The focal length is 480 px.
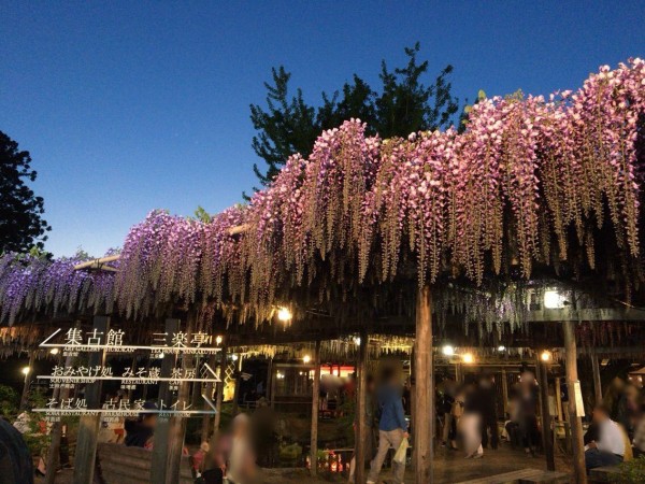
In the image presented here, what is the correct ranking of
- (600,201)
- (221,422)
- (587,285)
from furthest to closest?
(221,422)
(587,285)
(600,201)

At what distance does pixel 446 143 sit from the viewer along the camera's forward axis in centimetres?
403

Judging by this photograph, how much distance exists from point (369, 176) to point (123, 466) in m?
6.50

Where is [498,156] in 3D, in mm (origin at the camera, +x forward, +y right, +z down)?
(3672, 1335, -649)

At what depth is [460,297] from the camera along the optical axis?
246 inches

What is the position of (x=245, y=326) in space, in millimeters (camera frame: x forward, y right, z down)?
(10766, -1711, 1879)

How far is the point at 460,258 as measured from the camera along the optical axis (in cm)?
399

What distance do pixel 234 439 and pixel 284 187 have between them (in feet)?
9.50

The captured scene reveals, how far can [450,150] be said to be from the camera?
3975mm

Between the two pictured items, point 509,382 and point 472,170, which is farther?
point 509,382

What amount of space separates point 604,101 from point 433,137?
1254 millimetres

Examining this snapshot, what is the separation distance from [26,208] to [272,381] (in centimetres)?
2301

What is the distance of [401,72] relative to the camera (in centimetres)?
1352

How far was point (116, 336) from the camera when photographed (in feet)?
20.4

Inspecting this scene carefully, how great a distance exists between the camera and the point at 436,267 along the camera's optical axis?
156 inches

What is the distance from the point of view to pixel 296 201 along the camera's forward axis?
15.2ft

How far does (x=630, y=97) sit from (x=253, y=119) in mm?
12000

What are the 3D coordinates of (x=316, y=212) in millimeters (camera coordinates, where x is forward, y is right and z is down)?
(4238, -52, -259)

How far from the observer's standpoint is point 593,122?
337 cm

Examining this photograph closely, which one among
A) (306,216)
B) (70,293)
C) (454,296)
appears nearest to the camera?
(306,216)

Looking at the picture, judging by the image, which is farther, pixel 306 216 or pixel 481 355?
pixel 481 355

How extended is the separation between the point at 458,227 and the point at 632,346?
10126 millimetres

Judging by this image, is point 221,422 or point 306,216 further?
point 221,422
